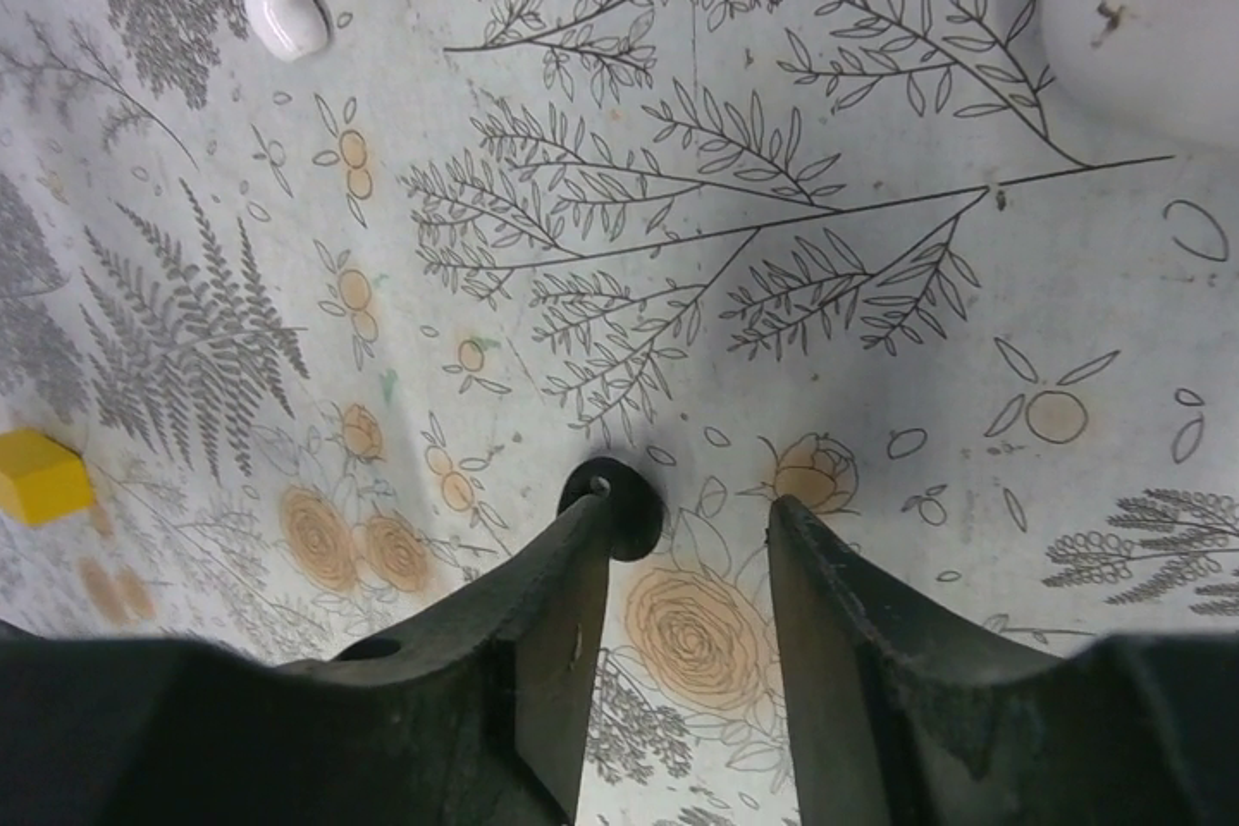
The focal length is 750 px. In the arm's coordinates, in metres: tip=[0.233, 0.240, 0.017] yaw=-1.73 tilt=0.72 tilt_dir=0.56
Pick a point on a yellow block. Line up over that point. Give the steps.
Yellow block: pixel (28, 474)
Spot straight below the gripper: (721, 486)
Error right in the picture ≈ -0.329 m
Error up in the picture ≈ -0.061 m
Picture right, in the arm's axes = (cos(yaw), sin(yaw)) = (cos(-1.73), sin(-1.73)) = (-0.159, -0.987)
Picture up, in the arm's axes = (-sin(yaw), cos(yaw)) = (0.987, -0.159)
Move = error right × picture right + error up × picture up = -0.329 × (-0.159, -0.987) + (-0.061) × (0.987, -0.159) = (-0.008, 0.334) m
Goal = tip + move = (0.233, 0.240) + (-0.008, 0.334) = (0.225, 0.574) m
Length of the move = √((-0.008)² + 0.334²) = 0.334 m
Lined up before moving (within 0.02 m)? 0.334 ≥ 0.02, so no
